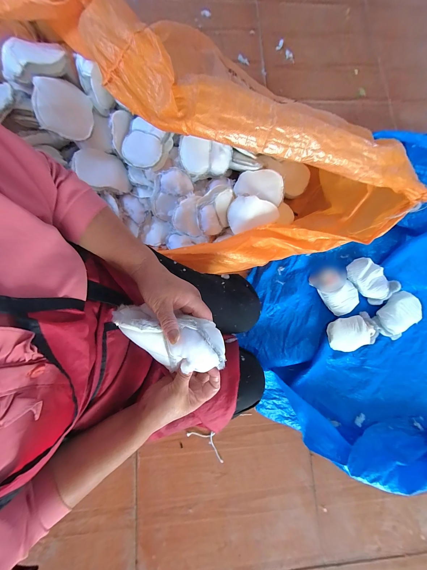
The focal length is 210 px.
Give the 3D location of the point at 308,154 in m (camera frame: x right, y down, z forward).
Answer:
(0.187, -0.257, 0.417)

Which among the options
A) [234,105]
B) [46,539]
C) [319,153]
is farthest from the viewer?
[46,539]

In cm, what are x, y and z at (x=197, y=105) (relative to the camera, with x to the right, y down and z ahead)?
(-2.7, -29.9, 35.4)

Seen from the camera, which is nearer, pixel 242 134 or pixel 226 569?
pixel 242 134

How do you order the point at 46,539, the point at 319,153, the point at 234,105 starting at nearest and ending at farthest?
the point at 234,105 → the point at 319,153 → the point at 46,539

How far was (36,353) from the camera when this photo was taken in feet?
0.655

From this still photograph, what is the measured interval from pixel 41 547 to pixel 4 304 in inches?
37.95

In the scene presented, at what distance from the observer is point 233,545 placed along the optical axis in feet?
2.241

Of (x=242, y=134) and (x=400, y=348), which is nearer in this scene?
(x=242, y=134)

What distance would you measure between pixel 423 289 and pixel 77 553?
1497 mm

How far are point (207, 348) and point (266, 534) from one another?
85.2 cm

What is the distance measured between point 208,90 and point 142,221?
488mm

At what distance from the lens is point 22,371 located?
0.614 feet

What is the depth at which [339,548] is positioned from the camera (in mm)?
702

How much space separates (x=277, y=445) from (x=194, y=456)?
0.285 m

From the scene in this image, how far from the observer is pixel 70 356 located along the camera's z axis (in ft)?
0.744

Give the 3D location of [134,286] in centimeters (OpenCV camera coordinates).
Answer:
(-14.9, 0.3, 39.7)

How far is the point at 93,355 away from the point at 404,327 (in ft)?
3.262

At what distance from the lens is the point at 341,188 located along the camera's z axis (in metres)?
0.709

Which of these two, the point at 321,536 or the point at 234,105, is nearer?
the point at 234,105

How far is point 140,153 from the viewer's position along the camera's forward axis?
0.680m

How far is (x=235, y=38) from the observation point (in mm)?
1023

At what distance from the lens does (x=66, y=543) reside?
2.125ft
